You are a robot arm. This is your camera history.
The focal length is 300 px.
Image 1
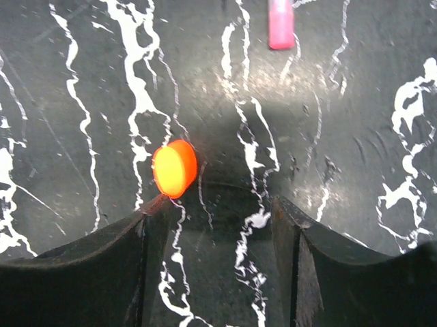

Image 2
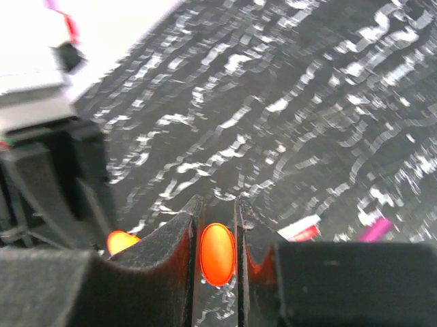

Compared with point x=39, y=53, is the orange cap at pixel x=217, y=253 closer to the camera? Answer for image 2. yes
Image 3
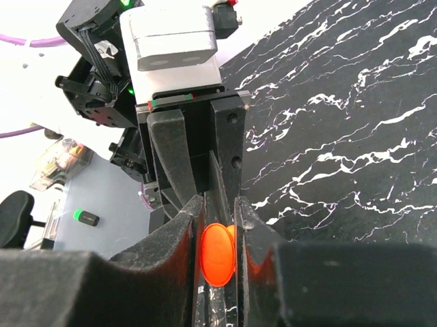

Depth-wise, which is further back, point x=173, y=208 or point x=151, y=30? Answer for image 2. The more distant is point x=151, y=30.
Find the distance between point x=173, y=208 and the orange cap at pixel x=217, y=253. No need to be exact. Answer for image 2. I'd say 30 cm.
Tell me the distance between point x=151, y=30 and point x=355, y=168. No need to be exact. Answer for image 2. ~52 cm
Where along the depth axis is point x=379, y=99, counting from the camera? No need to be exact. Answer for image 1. 16 cm, roughly.
